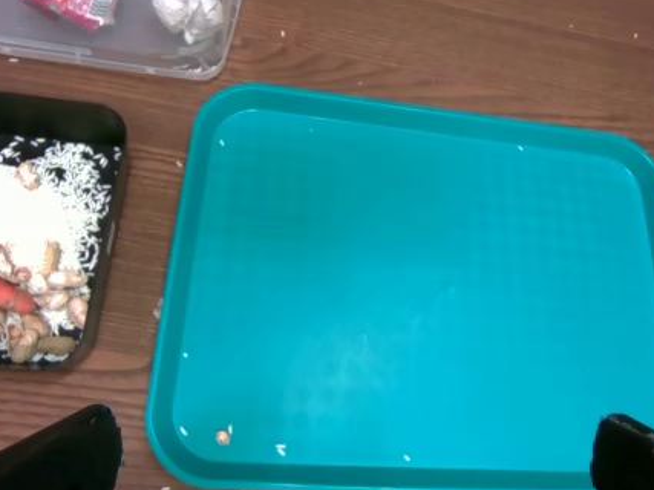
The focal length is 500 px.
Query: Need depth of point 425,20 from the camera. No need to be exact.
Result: around 48 cm
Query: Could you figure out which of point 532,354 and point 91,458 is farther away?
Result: point 532,354
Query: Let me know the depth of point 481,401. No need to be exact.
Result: around 36 cm
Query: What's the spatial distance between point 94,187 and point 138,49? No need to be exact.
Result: around 12 cm
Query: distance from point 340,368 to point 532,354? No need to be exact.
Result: around 15 cm
